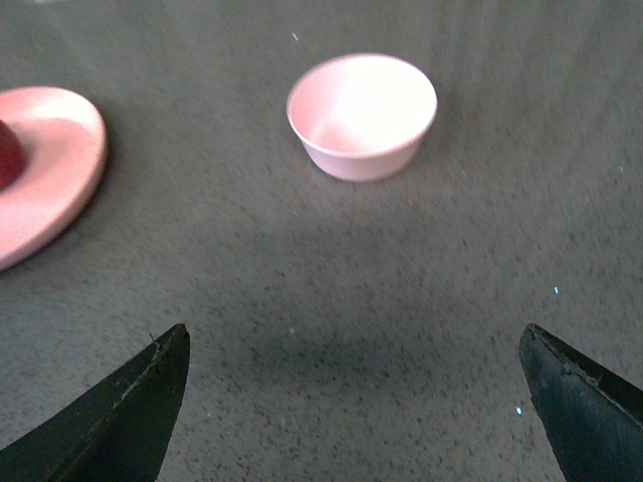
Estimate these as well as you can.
If the camera pans steadily, which direction, right or left, keeps the apple in view the longest? Left.
Suppose the image is mirrored so that its left and right trade places. Is the apple then on the left or right side? Right.
